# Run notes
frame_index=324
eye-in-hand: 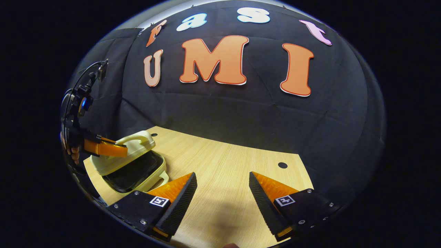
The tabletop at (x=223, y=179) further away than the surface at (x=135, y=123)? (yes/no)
No.
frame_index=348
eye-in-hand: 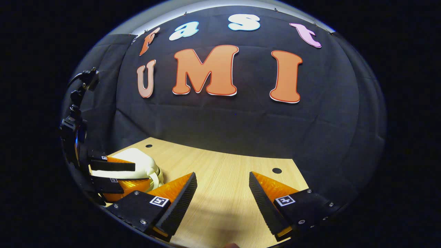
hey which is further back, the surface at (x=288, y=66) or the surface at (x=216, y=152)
The surface at (x=216, y=152).
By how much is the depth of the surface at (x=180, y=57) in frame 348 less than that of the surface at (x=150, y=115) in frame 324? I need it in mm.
304mm.
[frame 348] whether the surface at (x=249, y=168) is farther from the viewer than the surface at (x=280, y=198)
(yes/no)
Yes.
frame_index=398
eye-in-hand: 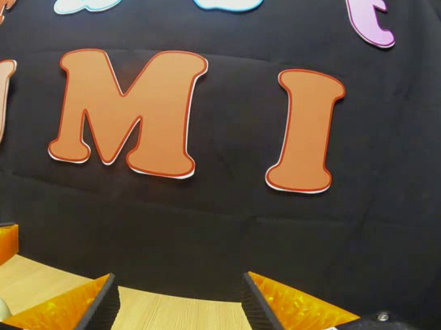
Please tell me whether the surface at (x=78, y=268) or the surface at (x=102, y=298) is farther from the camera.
The surface at (x=78, y=268).
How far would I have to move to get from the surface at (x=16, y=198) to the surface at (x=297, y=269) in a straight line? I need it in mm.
Around 804mm.
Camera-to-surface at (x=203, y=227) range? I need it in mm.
Around 584mm.
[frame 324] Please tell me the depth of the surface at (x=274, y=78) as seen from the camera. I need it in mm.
Around 414mm.
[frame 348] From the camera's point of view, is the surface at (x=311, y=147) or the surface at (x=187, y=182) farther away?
The surface at (x=311, y=147).
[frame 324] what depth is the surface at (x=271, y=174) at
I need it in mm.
Around 425mm.
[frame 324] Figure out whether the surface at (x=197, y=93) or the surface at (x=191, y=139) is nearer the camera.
The surface at (x=197, y=93).
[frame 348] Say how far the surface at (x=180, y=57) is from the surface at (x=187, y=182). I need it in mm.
Around 684mm.
